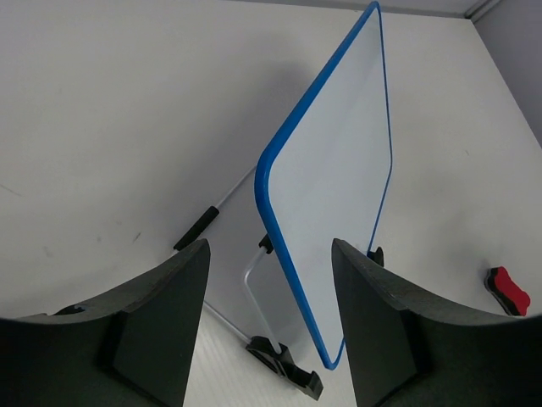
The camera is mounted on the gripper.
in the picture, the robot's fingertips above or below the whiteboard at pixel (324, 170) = below
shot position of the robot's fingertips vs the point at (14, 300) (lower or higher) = higher
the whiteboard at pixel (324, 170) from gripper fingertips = 108 millimeters
